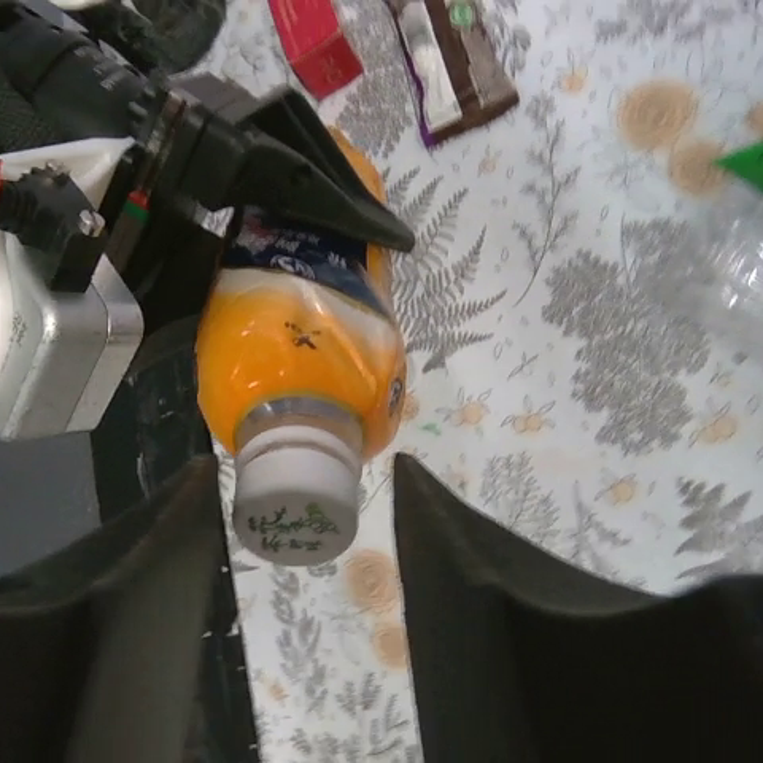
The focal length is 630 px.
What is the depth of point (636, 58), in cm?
35.6
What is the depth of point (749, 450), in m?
0.319
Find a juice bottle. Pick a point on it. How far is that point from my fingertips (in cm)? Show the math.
Where the fingertips would meet: pixel (306, 468), depth ≈ 14.9 cm
Juice bottle: pixel (299, 348), depth ≈ 16.3 cm
Ahead = object depth − fingertip depth = 16.3 − 14.9 = 1.4 cm
Right of the fingertips ≈ -0.2 cm
Down from the fingertips ≈ -2.9 cm
Straight-line distance = √(ahead² + right² + down²) = √(1.4² + (-0.2)² + (-2.9)²) = 3.2 cm
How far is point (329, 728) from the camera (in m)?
0.416
